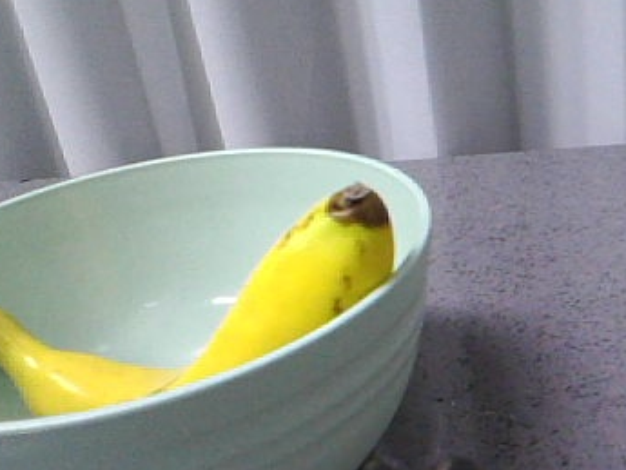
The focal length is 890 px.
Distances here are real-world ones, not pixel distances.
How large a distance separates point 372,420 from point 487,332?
0.480 ft

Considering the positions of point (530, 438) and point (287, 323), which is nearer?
point (287, 323)

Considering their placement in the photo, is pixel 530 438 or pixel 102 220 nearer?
pixel 530 438

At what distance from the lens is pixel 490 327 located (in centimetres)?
40.2

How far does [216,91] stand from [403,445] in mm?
412

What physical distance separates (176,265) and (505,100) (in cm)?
33.0

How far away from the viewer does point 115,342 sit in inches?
15.14

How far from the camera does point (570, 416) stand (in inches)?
12.95

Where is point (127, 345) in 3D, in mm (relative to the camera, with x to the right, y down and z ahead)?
(-77, 47, 385)

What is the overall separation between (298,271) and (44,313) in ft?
0.527

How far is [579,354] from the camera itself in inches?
14.45

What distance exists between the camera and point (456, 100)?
2.067 ft

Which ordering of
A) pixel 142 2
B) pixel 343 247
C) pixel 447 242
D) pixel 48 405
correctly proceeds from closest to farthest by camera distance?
pixel 343 247, pixel 48 405, pixel 447 242, pixel 142 2

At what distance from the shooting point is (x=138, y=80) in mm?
720

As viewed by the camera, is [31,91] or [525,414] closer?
[525,414]

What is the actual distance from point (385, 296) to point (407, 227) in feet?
0.224

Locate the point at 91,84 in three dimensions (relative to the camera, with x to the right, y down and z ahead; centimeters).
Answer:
(-16.8, -11.5, 72.0)

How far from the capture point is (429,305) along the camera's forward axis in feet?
1.417

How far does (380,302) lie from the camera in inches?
9.50

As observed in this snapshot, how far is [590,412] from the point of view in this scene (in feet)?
1.079

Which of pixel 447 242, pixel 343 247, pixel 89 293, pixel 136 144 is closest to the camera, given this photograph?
pixel 343 247

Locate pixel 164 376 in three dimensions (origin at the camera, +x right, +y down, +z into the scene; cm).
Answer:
(-5.2, 5.1, 32.2)

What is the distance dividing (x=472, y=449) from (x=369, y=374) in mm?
94
